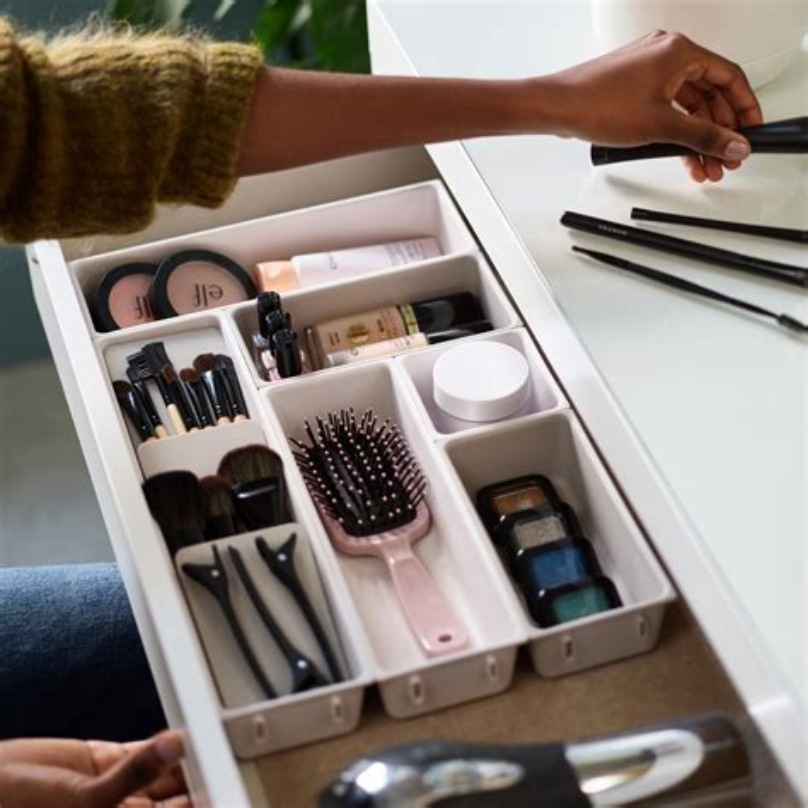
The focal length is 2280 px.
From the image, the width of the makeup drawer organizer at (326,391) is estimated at 0.3m.
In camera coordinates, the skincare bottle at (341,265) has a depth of 1.6m.
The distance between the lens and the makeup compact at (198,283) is 1.6m.
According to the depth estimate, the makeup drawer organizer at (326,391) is 1.5m from the camera.
